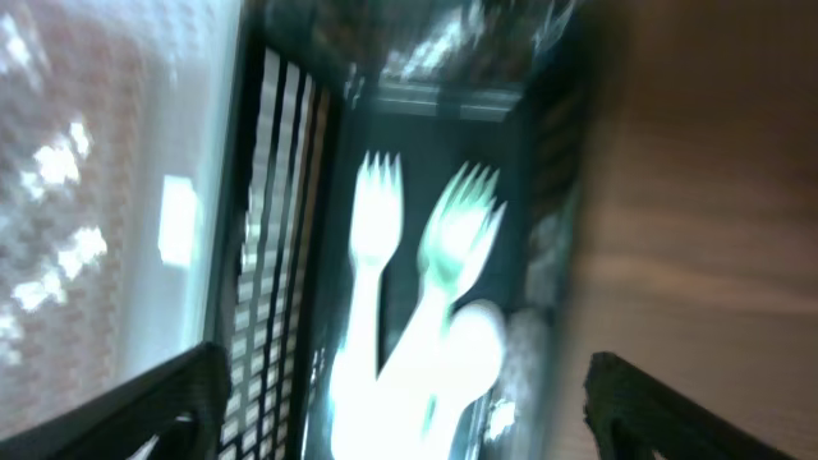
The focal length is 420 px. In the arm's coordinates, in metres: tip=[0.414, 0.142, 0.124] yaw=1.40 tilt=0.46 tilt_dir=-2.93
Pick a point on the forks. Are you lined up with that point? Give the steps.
Forks: pixel (372, 219)
Where the gripper would land: (450, 293)
Gap right in the image ≈ -0.042 m
Gap up in the image ≈ 0.039 m
Image right, in the arm's axes = (cos(yaw), sin(yaw)) = (cos(1.40), sin(1.40)) = (0.170, 0.985)
Image up, in the arm's axes = (-sin(yaw), cos(yaw)) = (-0.985, 0.170)
Move = gap right × image right + gap up × image up = -0.042 × (0.170, 0.985) + 0.039 × (-0.985, 0.170) = (-0.046, -0.035) m
Goal = tip + move = (0.414, 0.142) + (-0.046, -0.035) = (0.368, 0.107) m
Distance to move = √((-0.046)² + (-0.035)²) = 0.058 m
Lined up (within 0.02 m)? 0.058 ≥ 0.02, so no
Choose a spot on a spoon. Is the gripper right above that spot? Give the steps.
Spoon: pixel (465, 345)
Where the gripper would land: (450, 293)
Gap right in the image ≈ 0.009 m
Gap up in the image ≈ -0.027 m
Image right, in the arm's axes = (cos(yaw), sin(yaw)) = (cos(1.40), sin(1.40)) = (0.170, 0.985)
Image up, in the arm's axes = (-sin(yaw), cos(yaw)) = (-0.985, 0.170)
Move = gap right × image right + gap up × image up = 0.009 × (0.170, 0.985) + (-0.027) × (-0.985, 0.170) = (0.028, 0.004) m
Goal = tip + move = (0.414, 0.142) + (0.028, 0.004) = (0.442, 0.146) m
Distance to move = √(0.028² + 0.004²) = 0.028 m
Lined up (within 0.02 m)? 0.028 ≥ 0.02, so no
